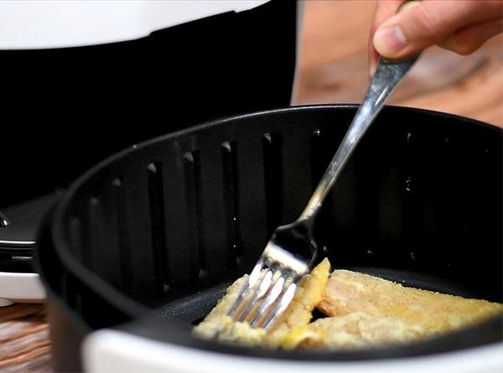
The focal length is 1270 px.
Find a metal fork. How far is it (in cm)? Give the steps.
Location: (297, 234)
Edge pixels: (219, 332), (417, 55)
Size in pixels = sqrt((417 - 219)^2 + (332 - 55)^2) = 340 px
True size: about 15.8 cm
Depth = focal length * true size / size in pixels = 1270 * 15.8 / 340 = 59.0 cm
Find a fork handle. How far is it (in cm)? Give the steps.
Location: (360, 126)
Edge pixels: (304, 218), (417, 55)
Size in pixels = sqrt((417 - 304)^2 + (218 - 55)^2) = 198 px
True size: about 9.2 cm
Depth = focal length * true size / size in pixels = 1270 * 9.2 / 198 = 59.0 cm
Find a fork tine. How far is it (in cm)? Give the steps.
Location: (246, 287)
Edge pixels: (229, 315), (262, 261)
Size in pixels = sqrt((262 - 229)^2 + (315 - 261)^2) = 63 px
True size: about 2.9 cm
Depth = focal length * true size / size in pixels = 1270 * 2.9 / 63 = 58.5 cm
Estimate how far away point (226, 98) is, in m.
0.675
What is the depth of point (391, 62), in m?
0.600
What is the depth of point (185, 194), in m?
0.605
